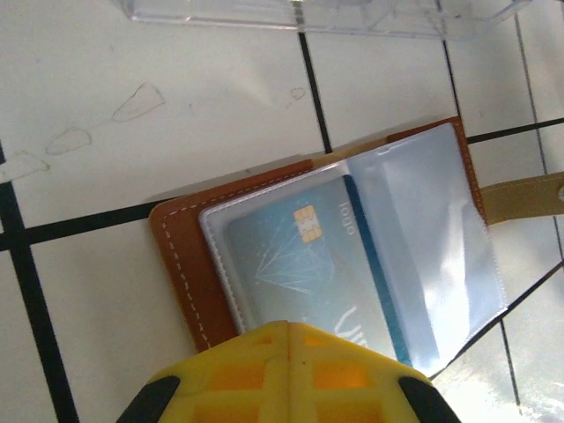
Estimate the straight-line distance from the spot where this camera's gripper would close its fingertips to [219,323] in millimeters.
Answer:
19

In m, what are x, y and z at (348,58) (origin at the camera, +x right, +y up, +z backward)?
(0.028, 0.064, -0.143)

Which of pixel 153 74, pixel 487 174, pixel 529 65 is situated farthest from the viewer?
pixel 529 65

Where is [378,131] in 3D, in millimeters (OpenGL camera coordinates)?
(42, 35, -149)

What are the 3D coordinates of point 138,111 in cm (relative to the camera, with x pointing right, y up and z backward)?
(-3.9, 2.8, -9.5)

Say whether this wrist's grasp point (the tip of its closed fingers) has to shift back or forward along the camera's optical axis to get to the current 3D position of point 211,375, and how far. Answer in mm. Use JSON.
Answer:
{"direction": "back", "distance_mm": 26}

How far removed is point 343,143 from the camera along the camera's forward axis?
137mm

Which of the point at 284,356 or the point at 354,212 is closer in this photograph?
the point at 284,356

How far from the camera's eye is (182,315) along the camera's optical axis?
0.10 m

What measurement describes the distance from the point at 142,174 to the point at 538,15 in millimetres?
314

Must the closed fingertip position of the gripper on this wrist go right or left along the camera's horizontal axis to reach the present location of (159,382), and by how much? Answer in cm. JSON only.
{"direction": "left", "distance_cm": 2.3}

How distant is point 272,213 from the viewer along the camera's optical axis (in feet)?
0.35

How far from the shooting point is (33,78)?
0.271 feet

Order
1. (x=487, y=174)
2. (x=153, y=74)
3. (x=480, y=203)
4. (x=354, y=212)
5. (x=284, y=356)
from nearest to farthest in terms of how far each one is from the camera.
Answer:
(x=284, y=356)
(x=153, y=74)
(x=354, y=212)
(x=480, y=203)
(x=487, y=174)

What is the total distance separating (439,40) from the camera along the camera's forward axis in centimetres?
18.1

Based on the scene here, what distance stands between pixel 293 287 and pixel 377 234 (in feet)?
0.14

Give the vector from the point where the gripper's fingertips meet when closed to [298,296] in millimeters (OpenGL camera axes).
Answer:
(4, 8, -15)

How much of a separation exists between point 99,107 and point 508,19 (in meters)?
0.26

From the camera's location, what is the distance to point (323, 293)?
11.4cm

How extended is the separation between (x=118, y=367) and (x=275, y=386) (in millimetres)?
48

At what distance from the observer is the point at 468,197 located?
0.17 meters

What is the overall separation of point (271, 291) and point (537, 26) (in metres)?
0.29

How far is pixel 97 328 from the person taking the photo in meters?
0.09

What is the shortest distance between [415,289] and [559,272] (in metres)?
0.17

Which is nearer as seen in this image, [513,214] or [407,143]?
[407,143]

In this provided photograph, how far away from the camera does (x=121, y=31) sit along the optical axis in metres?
0.09
